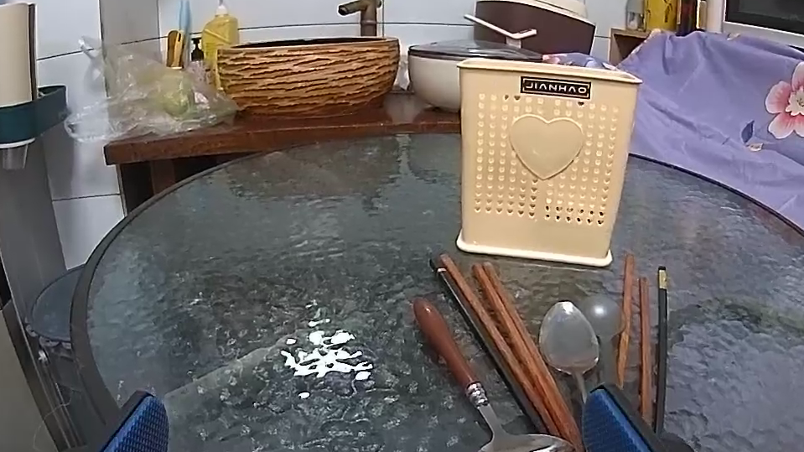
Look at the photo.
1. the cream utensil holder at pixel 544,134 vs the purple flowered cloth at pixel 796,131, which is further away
the purple flowered cloth
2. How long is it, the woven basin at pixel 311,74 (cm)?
approximately 35.1 cm
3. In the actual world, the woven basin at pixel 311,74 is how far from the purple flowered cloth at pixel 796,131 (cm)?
approximately 91.8 cm
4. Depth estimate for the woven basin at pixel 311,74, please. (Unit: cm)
approximately 89.2 cm
